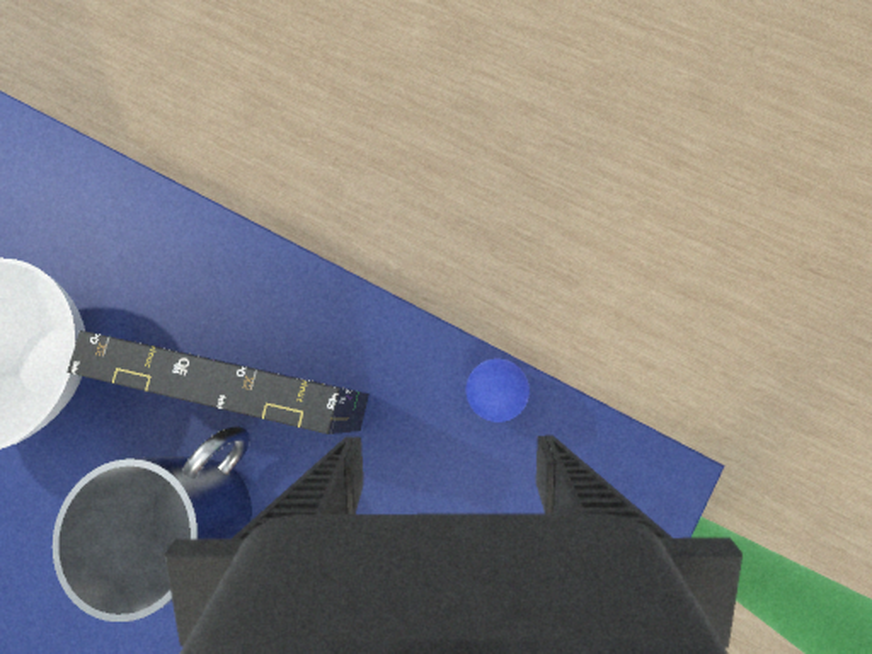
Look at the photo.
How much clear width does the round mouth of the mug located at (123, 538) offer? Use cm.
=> roughly 8.2 cm
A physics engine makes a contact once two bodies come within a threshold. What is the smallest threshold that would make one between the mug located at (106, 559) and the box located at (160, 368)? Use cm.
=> roughly 1.2 cm
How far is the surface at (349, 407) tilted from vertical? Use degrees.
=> roughly 0 degrees
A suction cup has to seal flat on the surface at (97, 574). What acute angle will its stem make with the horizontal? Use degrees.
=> roughly 2 degrees
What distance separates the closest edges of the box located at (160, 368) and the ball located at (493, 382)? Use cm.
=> roughly 7.3 cm
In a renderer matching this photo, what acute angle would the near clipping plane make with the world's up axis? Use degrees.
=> roughly 79 degrees
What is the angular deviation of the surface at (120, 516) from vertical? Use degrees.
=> roughly 5 degrees
